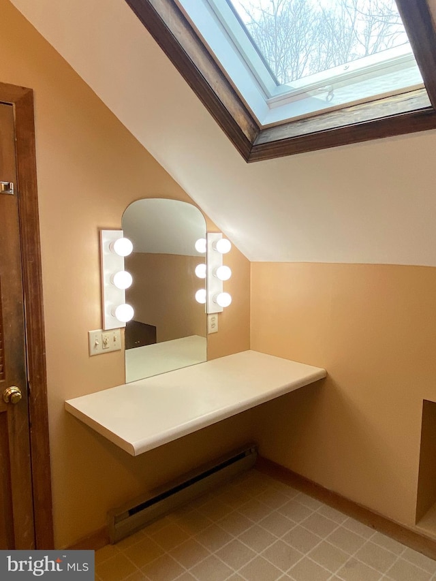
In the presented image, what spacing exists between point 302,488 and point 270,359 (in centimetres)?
72

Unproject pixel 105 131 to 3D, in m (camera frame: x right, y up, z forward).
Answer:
(-0.47, 0.66, 1.69)

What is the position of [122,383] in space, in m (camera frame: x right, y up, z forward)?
(-0.43, -0.43, 1.86)

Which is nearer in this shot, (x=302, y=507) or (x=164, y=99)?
(x=164, y=99)

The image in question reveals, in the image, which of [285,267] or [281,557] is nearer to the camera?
[281,557]

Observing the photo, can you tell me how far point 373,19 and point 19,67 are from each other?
119 cm

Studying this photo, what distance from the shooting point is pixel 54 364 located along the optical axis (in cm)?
162

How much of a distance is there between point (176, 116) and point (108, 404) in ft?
3.84

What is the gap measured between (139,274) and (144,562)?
48.6 inches

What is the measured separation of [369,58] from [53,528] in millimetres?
2093

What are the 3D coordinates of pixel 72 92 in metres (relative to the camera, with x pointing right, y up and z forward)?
(-0.57, 0.77, 1.58)

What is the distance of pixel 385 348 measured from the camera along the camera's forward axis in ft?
6.02

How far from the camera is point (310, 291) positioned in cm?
209

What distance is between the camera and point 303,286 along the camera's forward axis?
6.96 ft

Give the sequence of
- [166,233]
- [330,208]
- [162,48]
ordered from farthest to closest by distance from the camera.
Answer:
[166,233], [330,208], [162,48]

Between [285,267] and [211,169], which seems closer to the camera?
[211,169]

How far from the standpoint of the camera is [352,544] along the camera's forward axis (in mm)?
1809

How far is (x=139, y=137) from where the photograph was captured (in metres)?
1.78

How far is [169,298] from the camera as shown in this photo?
2.03m

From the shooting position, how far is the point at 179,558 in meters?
1.75

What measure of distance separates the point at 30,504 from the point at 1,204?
1150 millimetres

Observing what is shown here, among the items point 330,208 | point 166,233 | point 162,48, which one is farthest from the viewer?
point 166,233

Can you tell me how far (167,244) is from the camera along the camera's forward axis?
2.00 metres
